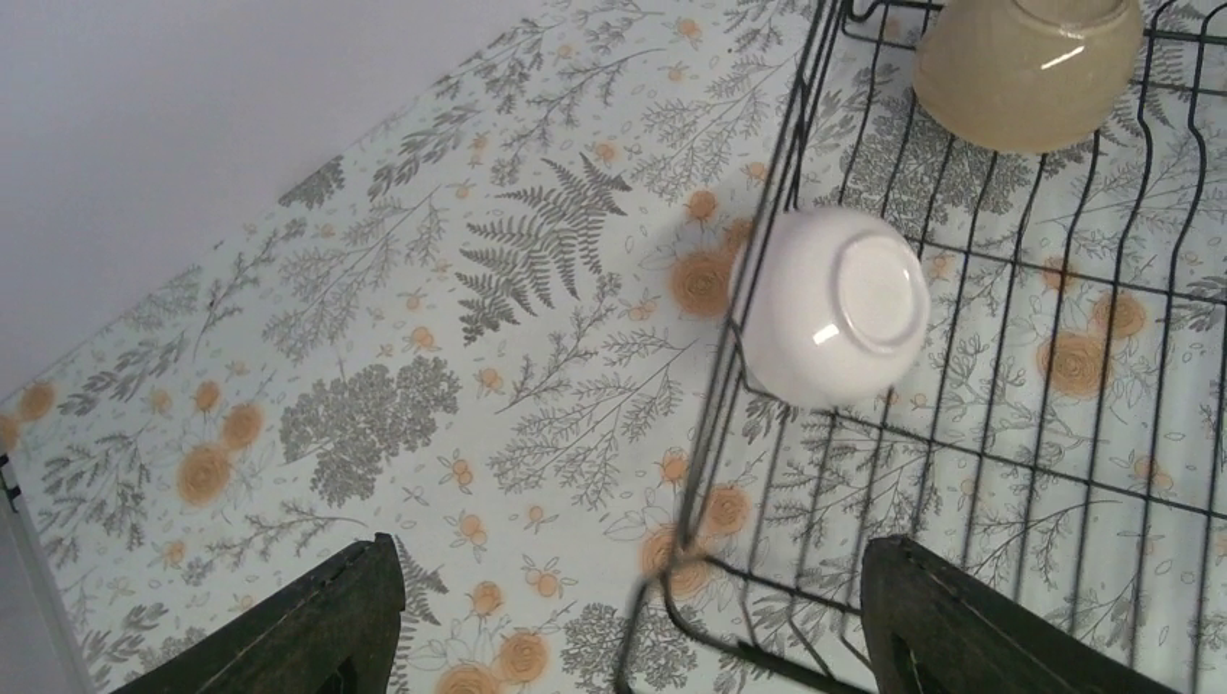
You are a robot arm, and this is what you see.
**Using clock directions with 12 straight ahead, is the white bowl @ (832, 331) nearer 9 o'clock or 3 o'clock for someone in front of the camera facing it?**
9 o'clock

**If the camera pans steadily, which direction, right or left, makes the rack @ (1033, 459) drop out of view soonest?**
left

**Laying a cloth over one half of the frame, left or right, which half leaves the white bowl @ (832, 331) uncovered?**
left

